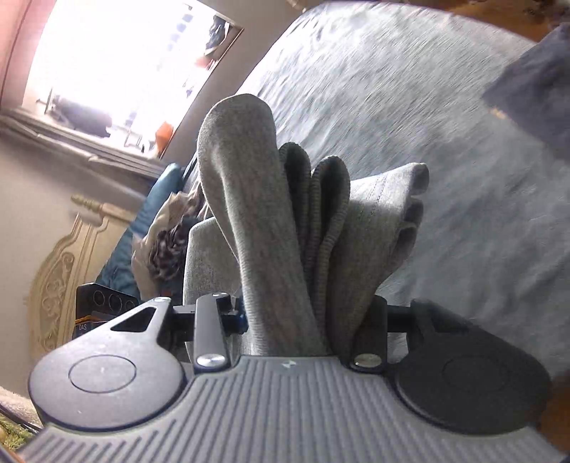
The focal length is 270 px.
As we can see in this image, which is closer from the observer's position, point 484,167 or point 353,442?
point 353,442

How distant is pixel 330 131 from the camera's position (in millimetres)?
581

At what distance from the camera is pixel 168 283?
0.965m

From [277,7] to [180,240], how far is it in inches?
75.91

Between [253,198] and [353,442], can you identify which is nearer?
[353,442]

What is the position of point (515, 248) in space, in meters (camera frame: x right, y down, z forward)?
(0.277, 0.018, 0.241)

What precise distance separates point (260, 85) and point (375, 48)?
0.676 metres

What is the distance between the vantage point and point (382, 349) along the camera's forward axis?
0.220 ft

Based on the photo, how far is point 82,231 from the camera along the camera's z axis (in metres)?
1.490

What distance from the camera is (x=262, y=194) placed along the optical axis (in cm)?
8.8

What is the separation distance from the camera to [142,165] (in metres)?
2.167

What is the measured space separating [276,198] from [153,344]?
0.200 feet

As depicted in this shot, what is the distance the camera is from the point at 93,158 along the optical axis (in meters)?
1.846

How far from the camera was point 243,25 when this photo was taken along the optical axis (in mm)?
1689

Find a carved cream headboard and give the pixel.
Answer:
(64, 270)

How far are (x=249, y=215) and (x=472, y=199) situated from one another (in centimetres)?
34.5

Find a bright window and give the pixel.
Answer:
[117,60]

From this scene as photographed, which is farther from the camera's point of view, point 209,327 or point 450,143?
point 450,143

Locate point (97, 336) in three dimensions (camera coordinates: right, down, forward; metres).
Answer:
(-0.060, 0.032, 0.062)
